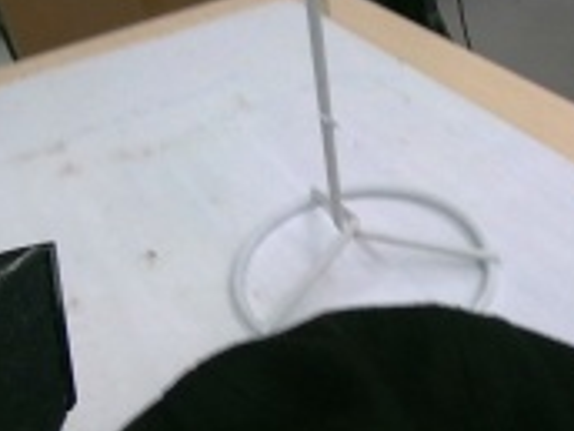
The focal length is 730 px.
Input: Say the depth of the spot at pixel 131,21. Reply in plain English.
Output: Approximately 83.5 inches.
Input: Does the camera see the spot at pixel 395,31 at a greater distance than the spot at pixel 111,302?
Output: yes
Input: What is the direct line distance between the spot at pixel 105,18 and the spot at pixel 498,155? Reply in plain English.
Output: roughly 72.6 inches
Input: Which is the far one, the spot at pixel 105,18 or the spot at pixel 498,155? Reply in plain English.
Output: The spot at pixel 105,18 is farther.
